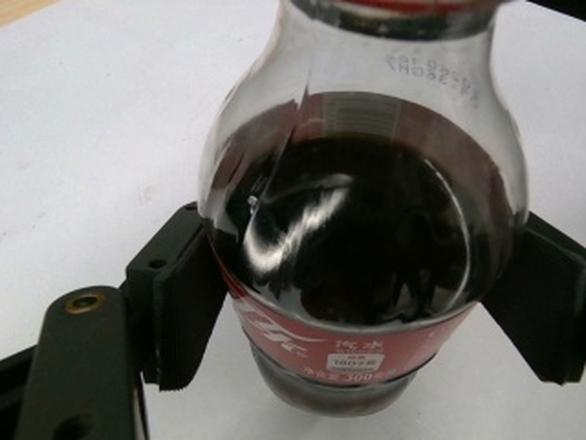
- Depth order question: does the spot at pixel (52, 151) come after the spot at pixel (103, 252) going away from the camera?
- Yep
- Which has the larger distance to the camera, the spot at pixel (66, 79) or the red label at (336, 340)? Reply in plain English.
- The spot at pixel (66, 79) is further.
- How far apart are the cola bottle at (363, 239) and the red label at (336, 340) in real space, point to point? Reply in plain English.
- Roughly 2.0 centimeters.
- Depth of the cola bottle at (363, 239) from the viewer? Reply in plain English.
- 6.7 centimeters.
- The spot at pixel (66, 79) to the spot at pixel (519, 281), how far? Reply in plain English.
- ~32.5 centimeters
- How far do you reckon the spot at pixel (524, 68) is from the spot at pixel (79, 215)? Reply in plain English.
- About 34.7 centimeters, straight-line.
